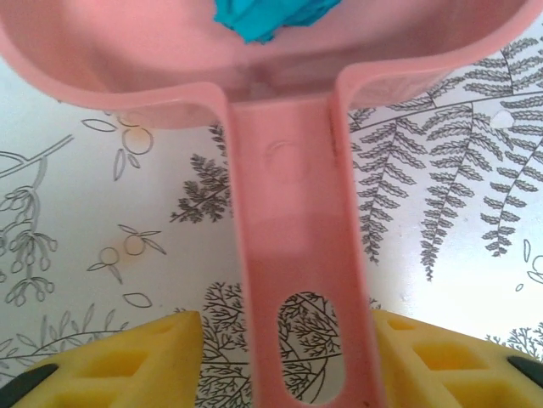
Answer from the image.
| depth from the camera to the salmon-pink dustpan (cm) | 10.7 |
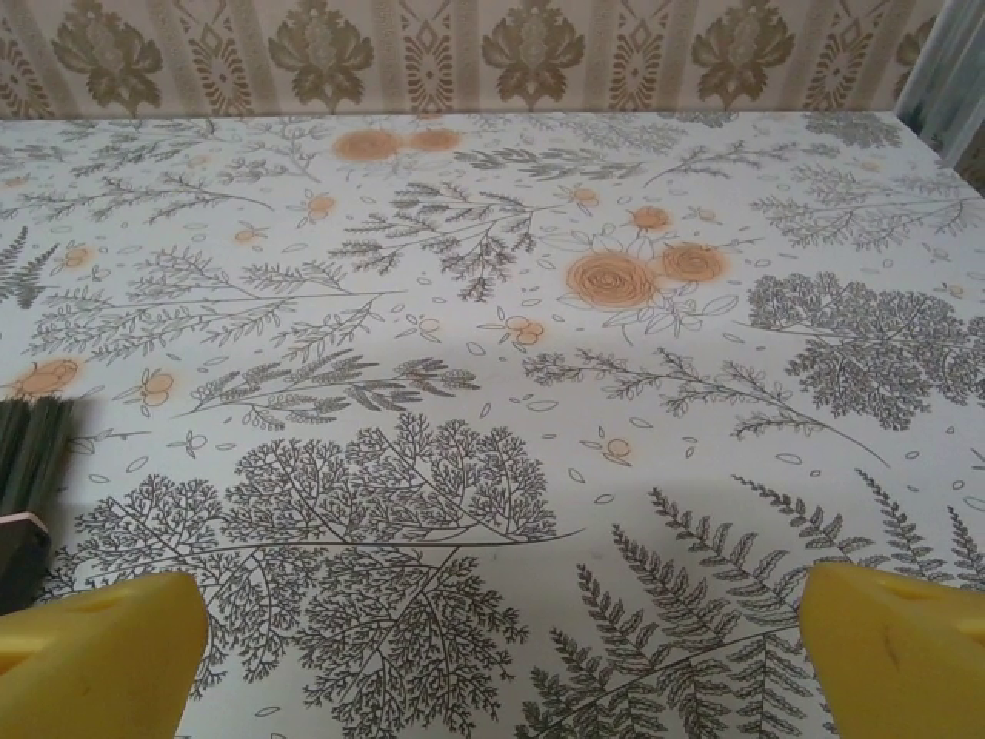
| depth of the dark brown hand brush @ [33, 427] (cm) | 20.5 |
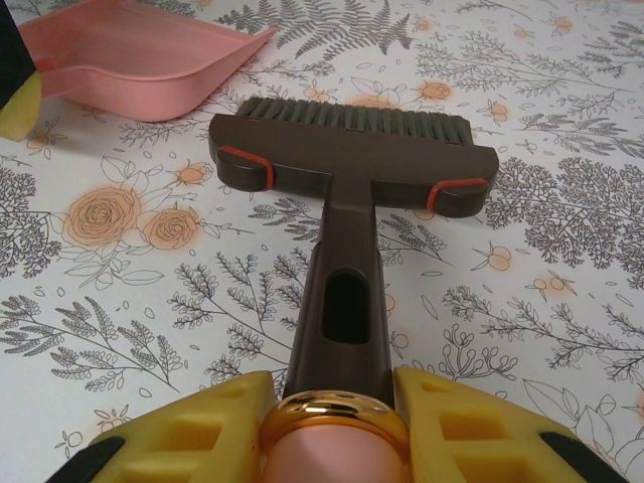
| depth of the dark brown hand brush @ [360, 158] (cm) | 17.1 |
